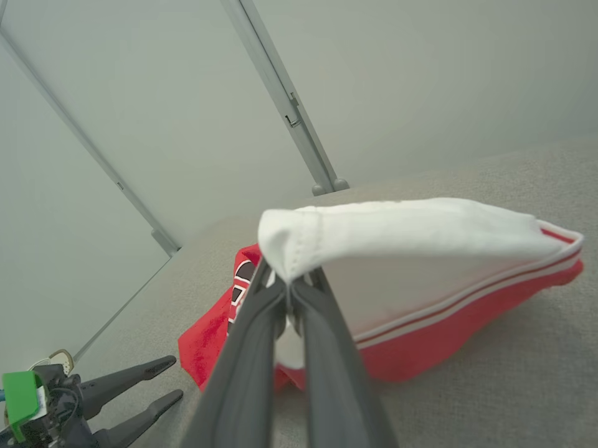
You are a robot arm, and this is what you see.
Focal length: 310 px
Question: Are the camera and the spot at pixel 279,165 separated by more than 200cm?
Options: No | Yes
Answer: No

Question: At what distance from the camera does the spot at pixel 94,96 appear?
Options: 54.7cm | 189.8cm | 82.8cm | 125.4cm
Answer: 82.8cm

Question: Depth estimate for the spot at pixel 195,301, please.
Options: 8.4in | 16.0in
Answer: 16.0in

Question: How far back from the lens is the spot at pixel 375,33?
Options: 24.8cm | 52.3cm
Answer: 52.3cm

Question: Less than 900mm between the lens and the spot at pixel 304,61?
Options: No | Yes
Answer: Yes

